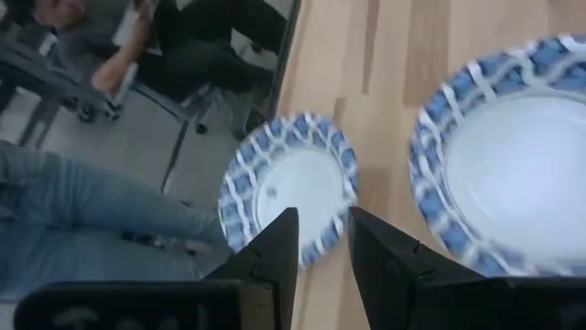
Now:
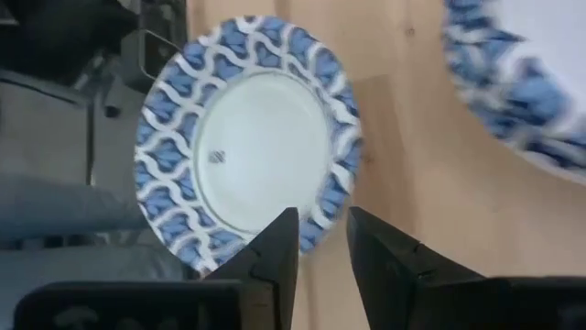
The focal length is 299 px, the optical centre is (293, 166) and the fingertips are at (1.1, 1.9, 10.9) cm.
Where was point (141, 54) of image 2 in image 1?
[246, 117]
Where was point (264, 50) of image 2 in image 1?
[317, 137]
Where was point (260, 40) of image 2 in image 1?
[317, 131]
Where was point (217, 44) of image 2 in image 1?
[291, 125]
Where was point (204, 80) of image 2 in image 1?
[278, 144]
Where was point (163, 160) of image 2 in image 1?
[239, 186]
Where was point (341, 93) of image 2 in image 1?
[351, 176]
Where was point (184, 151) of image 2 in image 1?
[253, 184]
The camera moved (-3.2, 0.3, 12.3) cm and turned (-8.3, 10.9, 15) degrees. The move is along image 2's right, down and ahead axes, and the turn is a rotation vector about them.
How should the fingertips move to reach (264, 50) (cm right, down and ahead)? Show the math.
Same point in image 1: (317, 137)
Lens distortion: small
Corrected for the turn = (317, 137) rotated by (8.3, -10.9, -15) degrees = (246, 95)
Shift in y = 95 - 50 = 45 px
Pixels from centre = 95 - 166 = -71 px
Depth = (focal length × move down - pixels from centre × move ahead) / shift = (299 × 0.3 - (-71) × 12.3) / 45 = (89.7 - (-873.3)) / 45 = 963 / 45 = 21.4 cm
Right of the camera = (x - centre x) × depth / focal length = (264 - 293) × 21.4 / 299 = -2.1 cm
Down from the camera = (y - centre y) × depth / focal length = (50 - 166) × 21.4 / 299 = -8.3 cm
From the fingertips = (right, down, depth) - fingertips = (-2.1, -8.3, 21.4) - (1.1, 1.9, 10.9) = (-3.2, -10.2, 10.5) cm
Between the fingers? no
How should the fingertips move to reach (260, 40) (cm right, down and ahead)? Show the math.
Same point in image 1: (317, 131)
Lens distortion: small
Corrected for the turn = (317, 131) rotated by (8.3, -10.9, -15) degrees = (244, 88)
Shift in y = 88 - 40 = 48 px
Pixels from centre = 88 - 166 = -78 px
Depth = (focal length × move down - pixels from centre × move ahead) / shift = (299 × 0.3 - (-78) × 12.3) / 48 = (89.7 - (-959.4)) / 48 = 1049.1 / 48 = 21.9 cm
Right of the camera = (x - centre x) × depth / focal length = (260 - 293) × 21.9 / 299 = -2.4 cm
Down from the camera = (y - centre y) × depth / focal length = (40 - 166) × 21.9 / 299 = -9.2 cm
From the fingertips = (right, down, depth) - fingertips = (-2.4, -9.2, 21.9) - (1.1, 1.9, 10.9) = (-3.5, -11.1, 11.0) cm
Between the fingers? no
